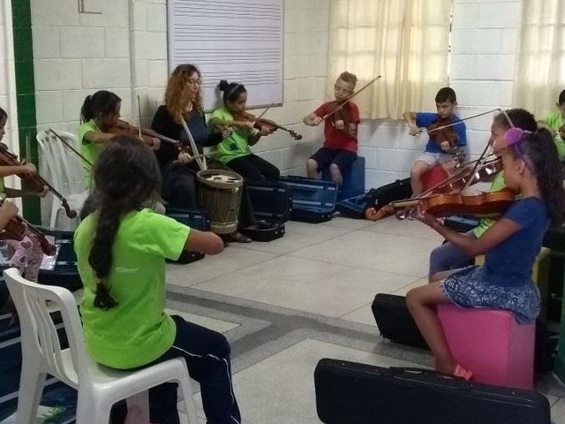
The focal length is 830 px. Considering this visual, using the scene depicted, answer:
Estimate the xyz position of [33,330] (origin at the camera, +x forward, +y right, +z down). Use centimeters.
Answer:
(223, -69, 33)

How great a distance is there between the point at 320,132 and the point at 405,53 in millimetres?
1093

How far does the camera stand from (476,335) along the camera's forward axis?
2940 mm

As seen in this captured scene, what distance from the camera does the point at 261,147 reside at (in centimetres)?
663

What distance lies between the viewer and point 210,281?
4.53 metres

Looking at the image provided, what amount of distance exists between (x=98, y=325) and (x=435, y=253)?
1.82 m

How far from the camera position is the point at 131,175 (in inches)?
85.8

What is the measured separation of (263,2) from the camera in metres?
6.53

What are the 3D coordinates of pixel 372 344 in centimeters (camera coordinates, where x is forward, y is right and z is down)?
(357, 39, 57)

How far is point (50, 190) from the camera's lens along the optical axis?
13.3 ft

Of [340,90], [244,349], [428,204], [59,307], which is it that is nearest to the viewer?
[59,307]

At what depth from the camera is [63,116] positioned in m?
4.96

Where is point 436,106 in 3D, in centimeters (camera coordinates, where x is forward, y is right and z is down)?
(633, 115, -79)

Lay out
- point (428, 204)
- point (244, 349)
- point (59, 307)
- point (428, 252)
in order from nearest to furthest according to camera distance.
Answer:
point (59, 307)
point (428, 204)
point (244, 349)
point (428, 252)

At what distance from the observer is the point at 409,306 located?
10.0 ft

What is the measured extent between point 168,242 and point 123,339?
301 millimetres

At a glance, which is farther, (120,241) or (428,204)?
(428,204)

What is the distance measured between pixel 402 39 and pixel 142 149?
4671 millimetres

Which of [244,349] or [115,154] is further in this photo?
[244,349]

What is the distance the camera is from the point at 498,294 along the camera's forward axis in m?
2.89

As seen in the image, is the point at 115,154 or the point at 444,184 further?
the point at 444,184

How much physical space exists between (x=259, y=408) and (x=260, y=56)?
4.11 metres

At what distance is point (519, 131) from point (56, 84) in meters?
2.95
